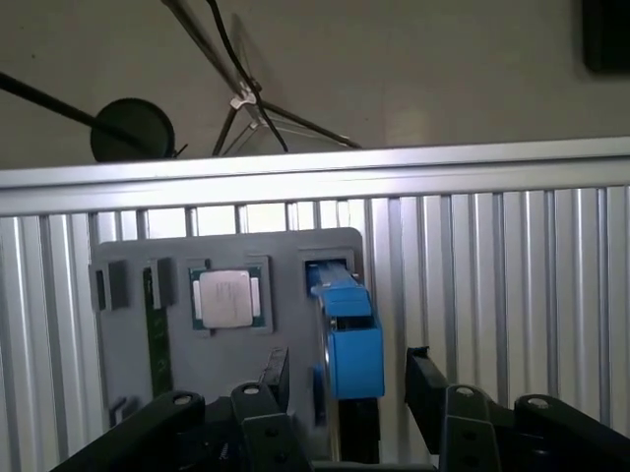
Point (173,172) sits 304 mm from the camera.
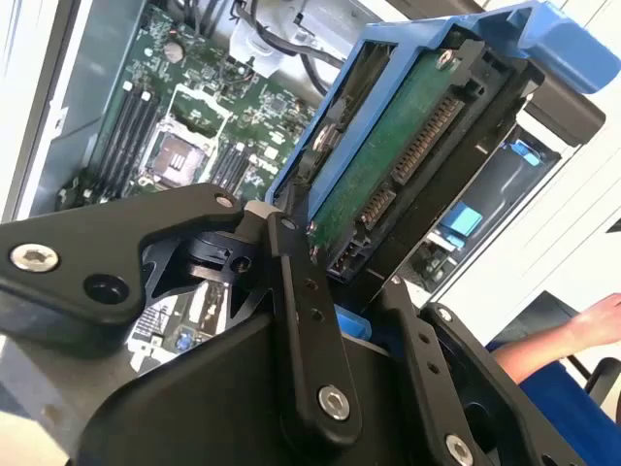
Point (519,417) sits 88 mm from the camera.
